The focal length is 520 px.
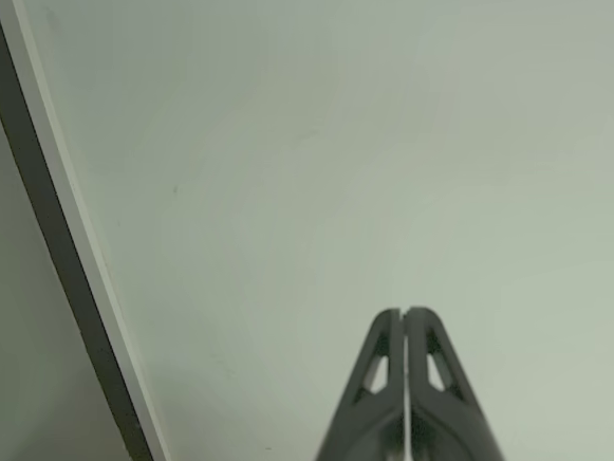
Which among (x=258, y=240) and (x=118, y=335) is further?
(x=118, y=335)

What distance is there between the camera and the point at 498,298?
696mm

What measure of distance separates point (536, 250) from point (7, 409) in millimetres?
719

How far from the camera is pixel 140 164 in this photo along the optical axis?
70.9 centimetres

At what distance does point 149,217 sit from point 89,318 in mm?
214

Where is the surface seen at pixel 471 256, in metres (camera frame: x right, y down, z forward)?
(0.224, 0.034, 0.676)

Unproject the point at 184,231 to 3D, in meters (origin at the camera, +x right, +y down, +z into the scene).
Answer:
(-0.163, 0.002, 0.740)

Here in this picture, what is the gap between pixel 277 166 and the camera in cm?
67.3

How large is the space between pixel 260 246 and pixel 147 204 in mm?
157

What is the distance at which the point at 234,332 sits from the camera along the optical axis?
80.6 centimetres

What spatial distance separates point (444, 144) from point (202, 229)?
343mm

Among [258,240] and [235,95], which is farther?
[258,240]

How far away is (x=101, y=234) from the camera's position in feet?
2.52

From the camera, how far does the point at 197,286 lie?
2.557ft

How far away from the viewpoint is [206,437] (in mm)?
924

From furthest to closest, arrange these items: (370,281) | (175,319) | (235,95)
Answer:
(175,319), (370,281), (235,95)

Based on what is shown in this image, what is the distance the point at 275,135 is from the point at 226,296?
0.842ft

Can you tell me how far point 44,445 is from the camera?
760 millimetres

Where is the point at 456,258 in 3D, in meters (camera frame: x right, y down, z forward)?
(0.204, 0.037, 0.682)

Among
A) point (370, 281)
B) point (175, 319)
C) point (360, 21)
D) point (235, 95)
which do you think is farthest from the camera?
point (175, 319)

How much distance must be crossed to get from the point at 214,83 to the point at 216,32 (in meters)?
0.06

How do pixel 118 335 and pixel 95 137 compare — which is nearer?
pixel 95 137

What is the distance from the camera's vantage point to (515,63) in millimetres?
565
